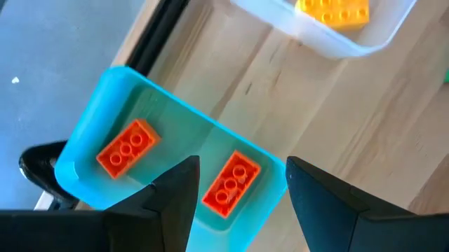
**Question:** quick q: the teal bin at (92, 143) under 10 cm from the cam?
**Answer:** no

**Question:** I'm trying to figure out if the point at (371, 50) or the point at (367, 16) is closer to the camera. Which? Use a full sentence.
**Answer:** Out of the point at (371, 50) and the point at (367, 16), closest to the camera is the point at (371, 50).

**Question:** Between the point at (337, 62) and the point at (289, 178), which is further from where the shot was taken? Use a full sentence.
**Answer:** Of the point at (289, 178) and the point at (337, 62), the more remote from the camera is the point at (337, 62).

**Question:** Can you measure the point at (247, 160) to the teal bin at (92, 143)? Give it in cm. Use a full sentence.
**Answer:** The 3D distance between the point at (247, 160) and the teal bin at (92, 143) comes to 16.4 cm.

**Question:** What depth does the camera see the point at (100, 118) at? Give it in cm. Use a full sentence.
**Answer:** From where the picture was taken, the point at (100, 118) is about 22.7 cm away.

**Question:** i need the depth for the point at (247, 160)
Give it in cm. Use a full sentence.
**Answer:** The point at (247, 160) has a depth from the camera of 22.9 cm.

